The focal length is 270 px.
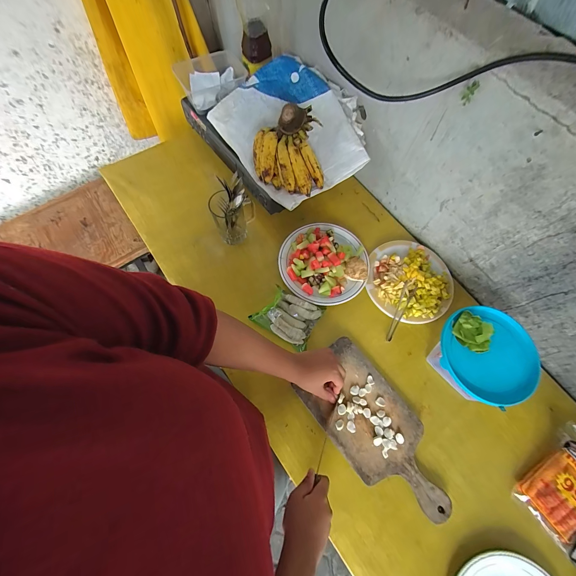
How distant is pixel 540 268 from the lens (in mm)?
521

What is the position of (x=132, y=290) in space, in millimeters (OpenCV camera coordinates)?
(-151, 2, 263)

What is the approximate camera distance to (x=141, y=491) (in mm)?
161

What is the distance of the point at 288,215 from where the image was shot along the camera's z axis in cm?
74.5

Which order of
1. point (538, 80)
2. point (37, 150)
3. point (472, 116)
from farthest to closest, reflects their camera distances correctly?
1. point (37, 150)
2. point (472, 116)
3. point (538, 80)

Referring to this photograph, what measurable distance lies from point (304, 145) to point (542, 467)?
840 mm

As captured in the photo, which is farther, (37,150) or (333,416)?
(37,150)

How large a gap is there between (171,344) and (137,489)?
0.140m

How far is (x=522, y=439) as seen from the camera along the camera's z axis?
0.570 meters

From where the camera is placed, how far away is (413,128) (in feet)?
1.886

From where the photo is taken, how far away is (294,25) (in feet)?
2.242

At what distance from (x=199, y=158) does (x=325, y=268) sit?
509mm

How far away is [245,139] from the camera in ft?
2.222

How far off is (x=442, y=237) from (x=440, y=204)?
93 mm

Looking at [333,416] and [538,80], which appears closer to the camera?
[538,80]

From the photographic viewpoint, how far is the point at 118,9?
2.353 ft

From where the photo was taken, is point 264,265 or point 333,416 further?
point 264,265

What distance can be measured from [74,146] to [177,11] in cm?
59.9

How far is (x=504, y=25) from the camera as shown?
1.302ft

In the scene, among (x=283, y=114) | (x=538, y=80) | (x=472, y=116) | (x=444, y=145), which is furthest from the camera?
(x=283, y=114)

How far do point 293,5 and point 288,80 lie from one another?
16.9 centimetres

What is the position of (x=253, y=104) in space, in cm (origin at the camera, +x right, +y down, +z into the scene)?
(-8.7, -46.4, 68.3)

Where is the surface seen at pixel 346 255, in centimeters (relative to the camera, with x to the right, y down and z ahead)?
(14.6, -8.0, 67.3)
